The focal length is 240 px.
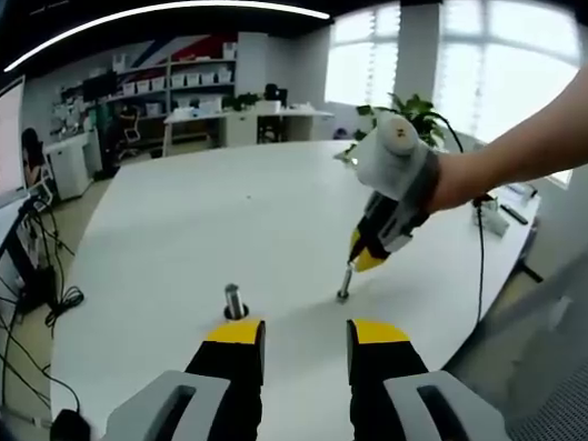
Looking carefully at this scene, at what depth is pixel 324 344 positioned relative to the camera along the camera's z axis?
0.28 m

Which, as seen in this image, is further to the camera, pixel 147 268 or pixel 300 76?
pixel 300 76

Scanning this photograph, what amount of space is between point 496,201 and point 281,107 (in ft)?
11.02

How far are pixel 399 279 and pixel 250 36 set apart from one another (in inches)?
226.63

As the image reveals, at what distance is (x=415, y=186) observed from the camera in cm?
20.5

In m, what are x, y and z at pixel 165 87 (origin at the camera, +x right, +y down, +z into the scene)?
(-2.802, -2.831, 3.897)

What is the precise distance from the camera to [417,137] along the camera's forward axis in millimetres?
177

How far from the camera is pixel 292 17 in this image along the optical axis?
144.01 inches

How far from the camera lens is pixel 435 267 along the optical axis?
419 mm

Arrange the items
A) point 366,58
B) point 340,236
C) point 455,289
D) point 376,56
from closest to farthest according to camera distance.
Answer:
1. point 455,289
2. point 340,236
3. point 376,56
4. point 366,58

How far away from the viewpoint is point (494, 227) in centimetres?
54.5

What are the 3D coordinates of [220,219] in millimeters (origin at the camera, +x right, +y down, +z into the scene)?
(-174, -2, 541)

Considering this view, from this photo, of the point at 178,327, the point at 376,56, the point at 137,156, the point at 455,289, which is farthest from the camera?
the point at 137,156

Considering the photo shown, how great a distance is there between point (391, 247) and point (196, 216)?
465 millimetres

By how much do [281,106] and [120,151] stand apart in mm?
3135

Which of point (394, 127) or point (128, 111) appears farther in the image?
point (128, 111)

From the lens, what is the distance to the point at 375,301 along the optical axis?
13.75 inches

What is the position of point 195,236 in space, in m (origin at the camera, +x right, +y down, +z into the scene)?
(-0.214, 0.034, 0.478)

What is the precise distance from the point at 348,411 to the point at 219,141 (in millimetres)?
3652

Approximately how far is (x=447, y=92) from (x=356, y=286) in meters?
2.66

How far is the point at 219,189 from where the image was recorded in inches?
27.22

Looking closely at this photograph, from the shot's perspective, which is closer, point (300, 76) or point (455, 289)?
point (455, 289)

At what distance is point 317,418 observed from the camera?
0.633ft
